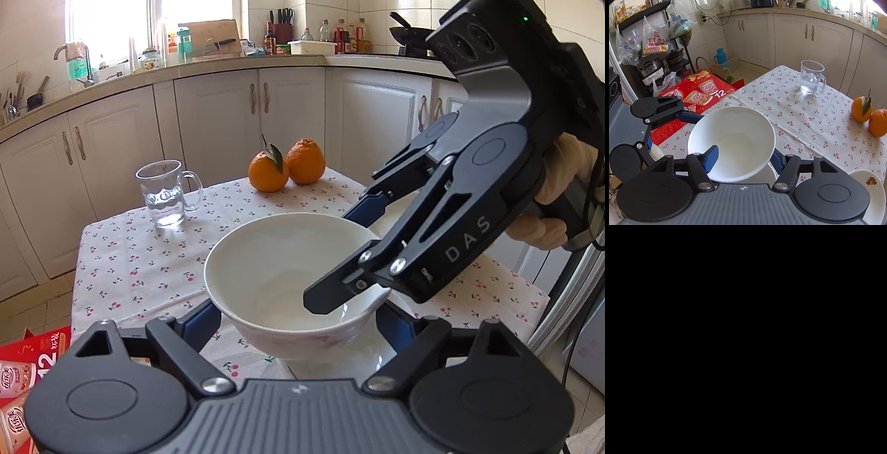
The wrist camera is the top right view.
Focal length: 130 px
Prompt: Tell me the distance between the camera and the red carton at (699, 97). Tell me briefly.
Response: Roughly 19.6 inches from the viewpoint.

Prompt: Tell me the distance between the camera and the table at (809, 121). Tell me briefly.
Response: Roughly 12.6 inches from the viewpoint.

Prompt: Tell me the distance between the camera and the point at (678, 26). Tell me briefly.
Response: Roughly 31.7 inches from the viewpoint.

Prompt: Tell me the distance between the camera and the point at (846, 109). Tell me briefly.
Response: Roughly 13.0 inches from the viewpoint.

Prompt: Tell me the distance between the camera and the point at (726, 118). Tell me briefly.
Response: Roughly 6.8 inches from the viewpoint.

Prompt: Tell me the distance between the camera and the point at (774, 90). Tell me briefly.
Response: Roughly 16.6 inches from the viewpoint.

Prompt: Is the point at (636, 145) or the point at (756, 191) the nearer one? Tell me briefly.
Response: Going with the point at (756, 191).

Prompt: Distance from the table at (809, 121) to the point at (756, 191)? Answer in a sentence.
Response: It comes to 12.6 inches.

